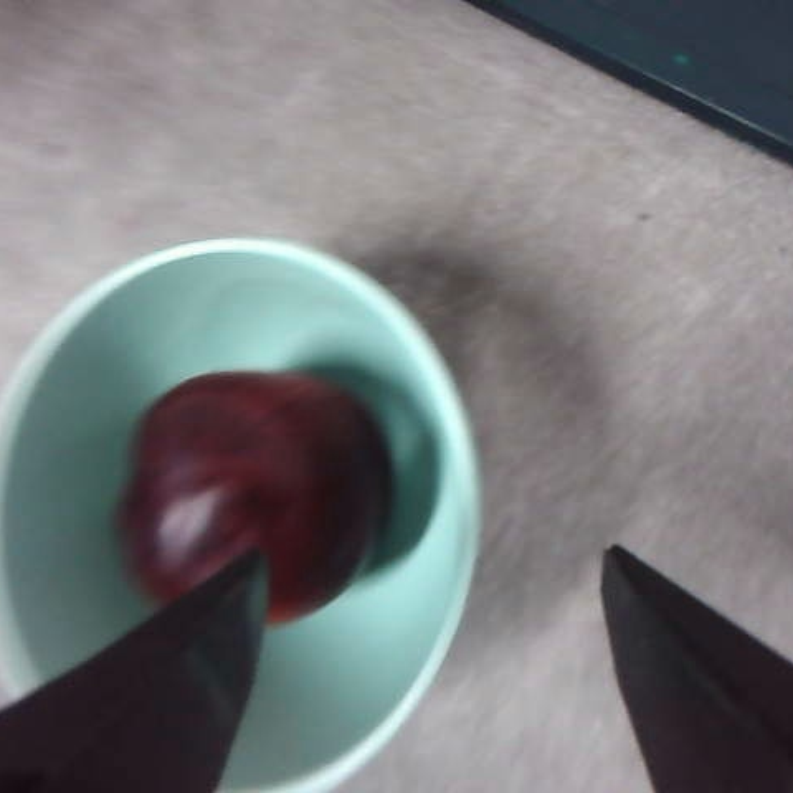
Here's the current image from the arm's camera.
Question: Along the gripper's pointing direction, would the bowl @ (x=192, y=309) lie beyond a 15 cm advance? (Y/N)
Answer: N

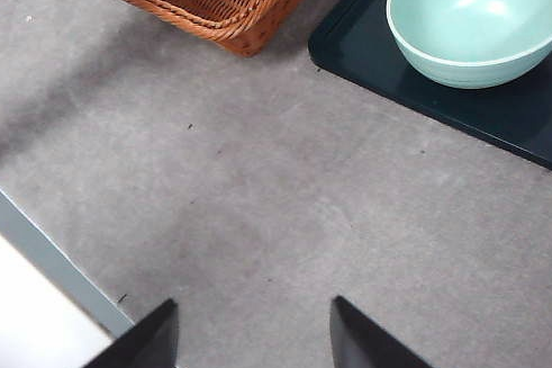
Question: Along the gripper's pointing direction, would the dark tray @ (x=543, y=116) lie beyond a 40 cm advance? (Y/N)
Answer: N

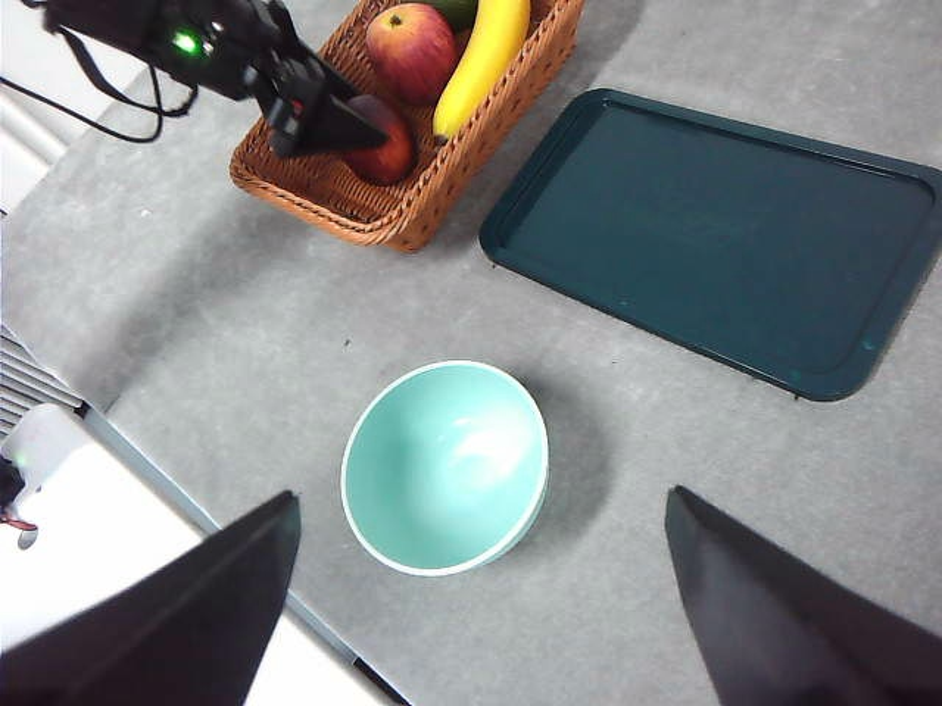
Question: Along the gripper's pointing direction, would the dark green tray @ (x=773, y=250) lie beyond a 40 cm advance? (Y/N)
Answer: N

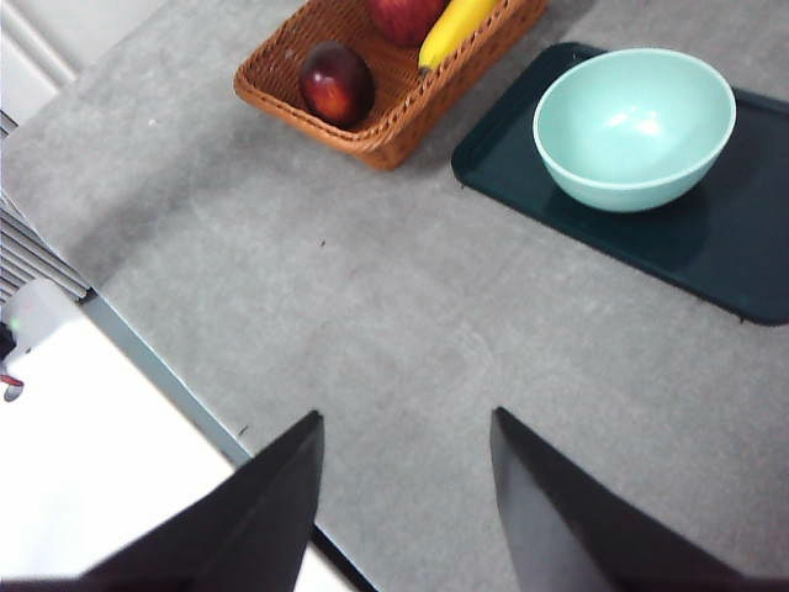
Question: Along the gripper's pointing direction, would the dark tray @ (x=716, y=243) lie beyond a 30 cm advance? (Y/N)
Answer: N

